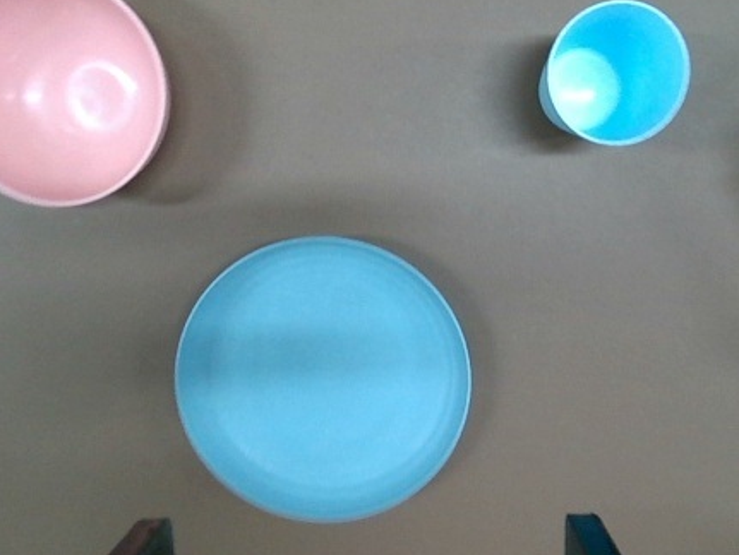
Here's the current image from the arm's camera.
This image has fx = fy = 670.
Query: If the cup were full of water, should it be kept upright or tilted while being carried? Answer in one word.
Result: Upright
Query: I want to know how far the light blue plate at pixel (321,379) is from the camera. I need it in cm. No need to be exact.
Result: 47
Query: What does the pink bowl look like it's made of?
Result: It seems to be made of smooth, slightly glossy plastic.
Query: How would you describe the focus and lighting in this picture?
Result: Slightly soft focus, with soft shadows
